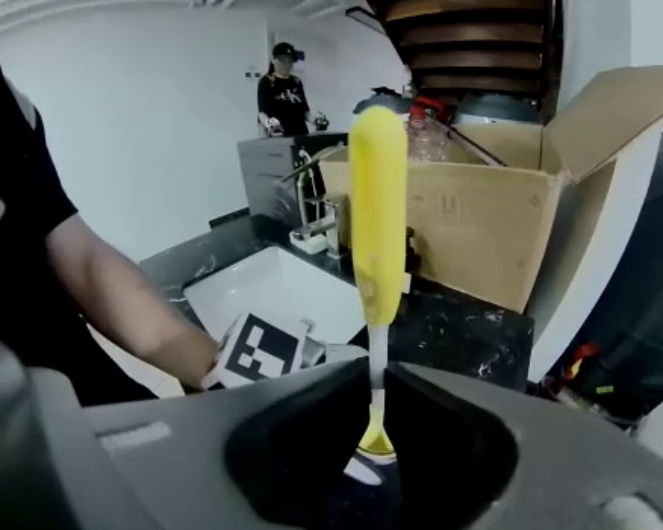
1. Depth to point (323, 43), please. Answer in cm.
219.6 centimetres
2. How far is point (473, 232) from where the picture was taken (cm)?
34.4 centimetres
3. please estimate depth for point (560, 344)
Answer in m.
0.462 metres
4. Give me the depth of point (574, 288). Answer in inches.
15.3 inches
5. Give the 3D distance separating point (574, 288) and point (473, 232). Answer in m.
0.401 metres
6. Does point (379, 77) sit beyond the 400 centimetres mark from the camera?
no
